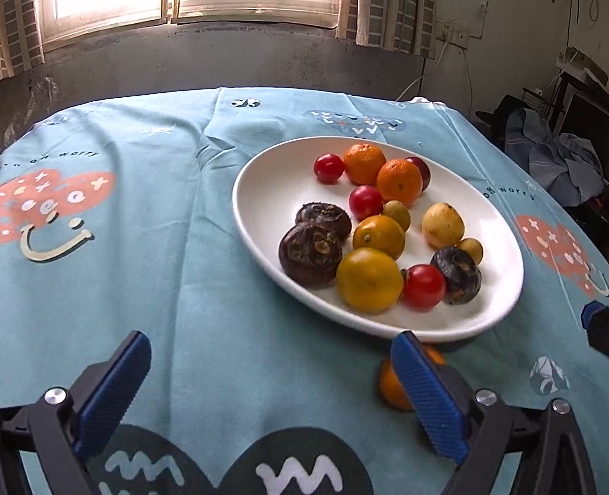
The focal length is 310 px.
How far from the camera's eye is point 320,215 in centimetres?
22.6

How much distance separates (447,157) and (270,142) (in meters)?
0.244

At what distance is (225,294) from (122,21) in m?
1.032

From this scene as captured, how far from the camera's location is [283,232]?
0.236 metres

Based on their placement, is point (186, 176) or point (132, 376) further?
point (186, 176)

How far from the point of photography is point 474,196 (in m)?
0.292

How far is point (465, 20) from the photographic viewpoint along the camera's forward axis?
848 millimetres

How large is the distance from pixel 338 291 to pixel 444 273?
0.077 metres

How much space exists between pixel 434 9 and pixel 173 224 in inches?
40.23

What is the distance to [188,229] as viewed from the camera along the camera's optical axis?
0.754 ft

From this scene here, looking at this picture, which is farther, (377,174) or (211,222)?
(377,174)

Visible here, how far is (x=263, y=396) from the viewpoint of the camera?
0.490 ft

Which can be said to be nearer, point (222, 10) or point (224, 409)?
point (224, 409)

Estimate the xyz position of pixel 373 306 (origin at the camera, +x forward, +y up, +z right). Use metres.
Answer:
(0.179, -0.035, 0.042)

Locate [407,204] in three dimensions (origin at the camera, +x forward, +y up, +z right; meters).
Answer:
(0.278, 0.040, 0.098)

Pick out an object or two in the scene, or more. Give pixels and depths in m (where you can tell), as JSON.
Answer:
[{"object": "white plate", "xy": [270, 169], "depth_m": 0.275}, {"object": "blue tablecloth", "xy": [120, 254], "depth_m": 0.197}, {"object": "dark screen", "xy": [607, 132]}]

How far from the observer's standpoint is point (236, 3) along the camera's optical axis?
2.419 ft

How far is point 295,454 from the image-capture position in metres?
0.128
